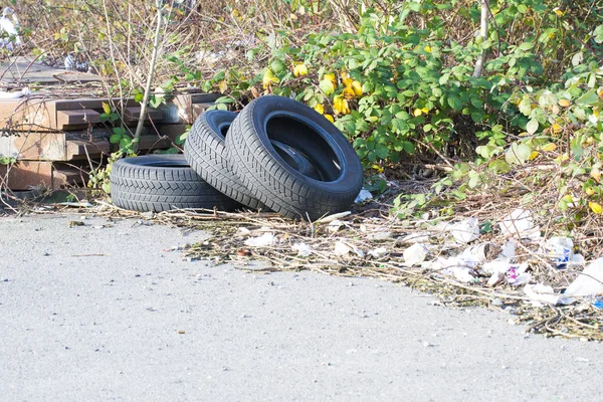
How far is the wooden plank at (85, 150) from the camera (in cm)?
1416.4
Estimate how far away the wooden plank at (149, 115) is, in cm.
1510.2
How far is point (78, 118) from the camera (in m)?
14.008
